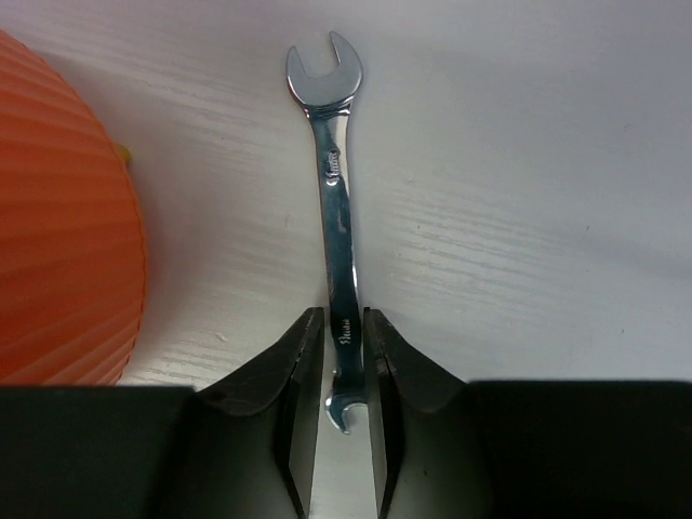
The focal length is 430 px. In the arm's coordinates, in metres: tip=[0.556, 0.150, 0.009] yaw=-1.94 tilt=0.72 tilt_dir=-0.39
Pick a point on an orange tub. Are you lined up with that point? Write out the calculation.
Orange tub: pixel (65, 216)
Spot straight below the gripper: (342, 317)
Error right in the picture: about -0.064 m
Error up in the picture: about 0.037 m
Picture right, in the arm's axes = (cos(yaw), sin(yaw)) = (cos(-1.94), sin(-1.94)) = (-0.361, -0.933)
Picture up, in the arm's axes = (-sin(yaw), cos(yaw)) = (0.933, -0.361)
Move = error right * picture right + error up * picture up = -0.064 * (-0.361, -0.933) + 0.037 * (0.933, -0.361) = (0.058, 0.046) m
Target = tip + move = (0.556, 0.150) + (0.058, 0.046) = (0.614, 0.196) m
Distance to move = sqrt(0.058^2 + 0.046^2) = 0.074 m
Lined up (within 0.02 m)? 0.074 >= 0.02, so no
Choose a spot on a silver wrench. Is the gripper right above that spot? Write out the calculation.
Silver wrench: pixel (337, 249)
Spot straight below the gripper: (342, 317)
Error right in the picture: about -0.002 m
Error up in the picture: about 0.024 m
Picture right, in the arm's axes = (cos(yaw), sin(yaw)) = (cos(-1.94), sin(-1.94)) = (-0.361, -0.933)
Picture up, in the arm's axes = (-sin(yaw), cos(yaw)) = (0.933, -0.361)
Move = error right * picture right + error up * picture up = -0.002 * (-0.361, -0.933) + 0.024 * (0.933, -0.361) = (0.023, -0.007) m
Target = tip + move = (0.556, 0.150) + (0.023, -0.007) = (0.579, 0.143) m
Distance to move = sqrt(0.023^2 + (-0.007)^2) = 0.024 m
Lined up (within 0.02 m)? 0.024 >= 0.02, so no
